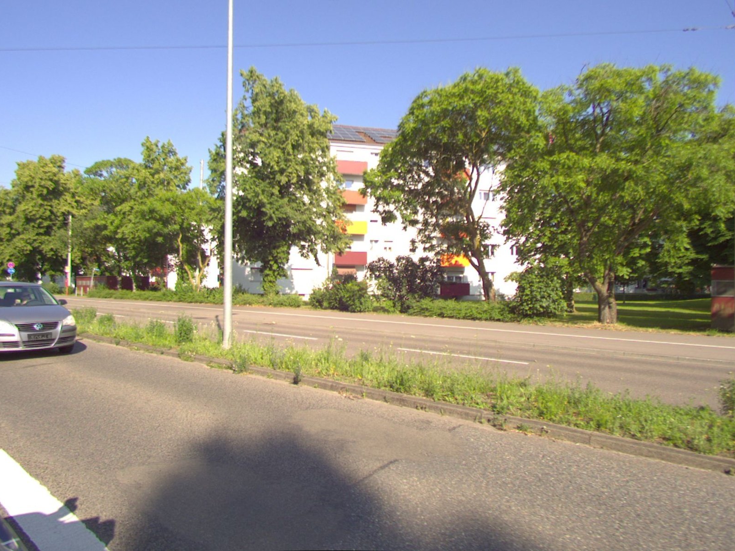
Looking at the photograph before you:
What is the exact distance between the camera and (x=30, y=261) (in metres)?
63.3

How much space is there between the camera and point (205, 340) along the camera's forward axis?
29.8 ft

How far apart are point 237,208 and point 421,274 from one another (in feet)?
36.0

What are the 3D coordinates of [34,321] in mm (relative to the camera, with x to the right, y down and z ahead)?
(-6895, 929, 9045)

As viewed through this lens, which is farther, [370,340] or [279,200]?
[279,200]

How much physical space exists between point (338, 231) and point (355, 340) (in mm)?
17159

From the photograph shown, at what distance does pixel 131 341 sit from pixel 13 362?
7.61 ft

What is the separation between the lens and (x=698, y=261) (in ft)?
85.2

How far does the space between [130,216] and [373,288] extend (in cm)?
2553

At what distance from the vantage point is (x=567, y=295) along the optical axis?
17307 millimetres

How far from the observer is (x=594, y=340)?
39.8 feet

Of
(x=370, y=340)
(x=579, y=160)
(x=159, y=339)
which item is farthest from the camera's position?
(x=579, y=160)

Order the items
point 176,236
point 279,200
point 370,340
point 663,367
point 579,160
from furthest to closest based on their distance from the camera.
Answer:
point 176,236
point 279,200
point 579,160
point 370,340
point 663,367

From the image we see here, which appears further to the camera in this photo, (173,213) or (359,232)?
(359,232)

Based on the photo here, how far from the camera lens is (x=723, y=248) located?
86.5 feet

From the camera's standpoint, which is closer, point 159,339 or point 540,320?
point 159,339

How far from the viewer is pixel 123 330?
10389 millimetres

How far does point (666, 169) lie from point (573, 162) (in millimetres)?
2873

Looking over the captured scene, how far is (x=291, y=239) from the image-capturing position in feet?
90.4

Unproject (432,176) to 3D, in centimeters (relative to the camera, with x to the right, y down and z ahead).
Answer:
(317, -479, 2291)

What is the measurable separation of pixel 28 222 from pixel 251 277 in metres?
34.6

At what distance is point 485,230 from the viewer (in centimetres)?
1999

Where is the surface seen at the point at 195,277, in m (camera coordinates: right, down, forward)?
(-13.63, 0.16, 35.37)
